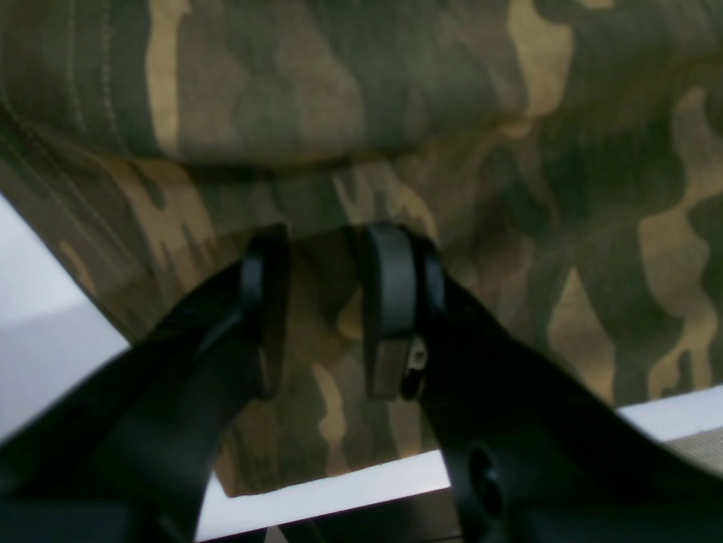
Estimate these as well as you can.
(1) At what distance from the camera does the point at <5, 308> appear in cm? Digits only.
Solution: 13.3
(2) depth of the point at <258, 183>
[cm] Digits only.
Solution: 10.5
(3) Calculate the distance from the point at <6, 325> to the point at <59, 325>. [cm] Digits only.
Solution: 2.3
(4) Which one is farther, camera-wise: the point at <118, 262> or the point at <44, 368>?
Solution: point at <44, 368>
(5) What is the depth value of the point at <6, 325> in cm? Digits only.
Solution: 13.7
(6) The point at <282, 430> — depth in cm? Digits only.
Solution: 13.3
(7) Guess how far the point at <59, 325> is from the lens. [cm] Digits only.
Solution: 13.3
